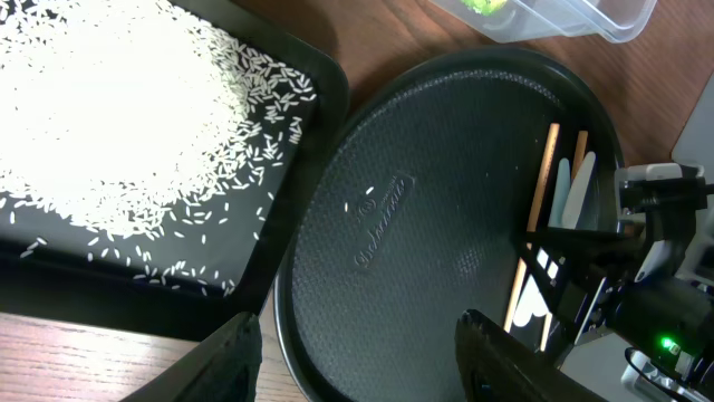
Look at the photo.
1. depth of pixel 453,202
That's 31.0cm.
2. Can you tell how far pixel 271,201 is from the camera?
Close to 25.1cm.
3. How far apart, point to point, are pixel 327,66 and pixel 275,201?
9.6cm or so.
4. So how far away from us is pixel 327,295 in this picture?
Pixel 327,295 sits about 28.5cm away.
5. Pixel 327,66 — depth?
About 22.3cm.
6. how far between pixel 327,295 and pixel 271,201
Roughly 8.9cm.
